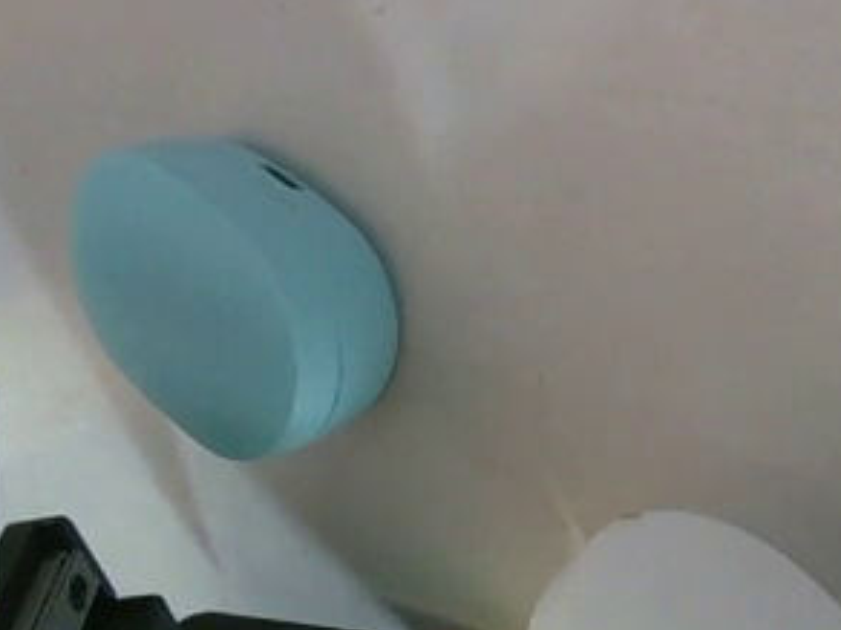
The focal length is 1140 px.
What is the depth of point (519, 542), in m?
0.176
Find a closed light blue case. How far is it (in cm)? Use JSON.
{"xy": [231, 297], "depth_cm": 16.3}
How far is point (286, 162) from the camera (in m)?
0.186
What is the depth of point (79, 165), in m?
0.226
